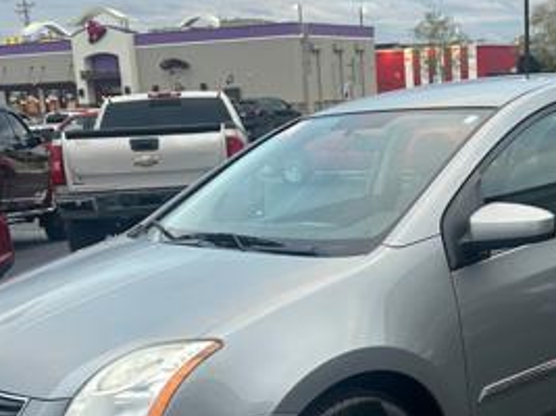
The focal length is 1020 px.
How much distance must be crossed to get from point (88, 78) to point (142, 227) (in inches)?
2640

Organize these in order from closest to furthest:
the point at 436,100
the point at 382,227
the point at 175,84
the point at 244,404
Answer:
1. the point at 244,404
2. the point at 382,227
3. the point at 436,100
4. the point at 175,84

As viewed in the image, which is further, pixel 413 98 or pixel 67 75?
pixel 67 75

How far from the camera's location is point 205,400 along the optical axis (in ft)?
9.77

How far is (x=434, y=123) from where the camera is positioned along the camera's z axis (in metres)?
4.20

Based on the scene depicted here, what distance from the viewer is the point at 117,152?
10.2 meters

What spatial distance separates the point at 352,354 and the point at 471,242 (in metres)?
0.69

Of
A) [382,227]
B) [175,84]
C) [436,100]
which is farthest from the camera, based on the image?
[175,84]

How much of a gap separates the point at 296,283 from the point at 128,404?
71cm

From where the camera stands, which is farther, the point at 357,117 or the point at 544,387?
the point at 357,117

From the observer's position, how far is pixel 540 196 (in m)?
4.03

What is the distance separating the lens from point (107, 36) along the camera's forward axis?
2744 inches

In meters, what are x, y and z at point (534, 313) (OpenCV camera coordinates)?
(0.97, 0.39, 3.79)

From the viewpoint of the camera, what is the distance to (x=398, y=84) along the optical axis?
76.3 metres

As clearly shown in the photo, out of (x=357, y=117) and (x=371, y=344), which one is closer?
(x=371, y=344)

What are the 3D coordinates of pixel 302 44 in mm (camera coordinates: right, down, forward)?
(1542, -9476, 61148)

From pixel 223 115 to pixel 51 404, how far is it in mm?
9505

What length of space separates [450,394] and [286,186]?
132 centimetres

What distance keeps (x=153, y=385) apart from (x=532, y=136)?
6.38ft

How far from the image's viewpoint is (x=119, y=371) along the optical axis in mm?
3050

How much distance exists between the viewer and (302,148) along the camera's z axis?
15.3 ft

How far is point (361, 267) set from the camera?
346cm

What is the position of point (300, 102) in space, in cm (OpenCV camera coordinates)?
(144, -624, 6233)
